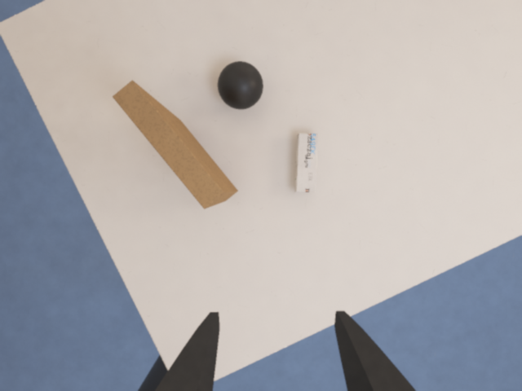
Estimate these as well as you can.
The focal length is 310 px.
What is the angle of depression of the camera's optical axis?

89°

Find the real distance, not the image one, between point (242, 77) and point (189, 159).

15 cm

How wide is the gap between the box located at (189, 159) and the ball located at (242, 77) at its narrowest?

6 cm

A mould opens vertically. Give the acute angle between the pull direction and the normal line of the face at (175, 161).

0°

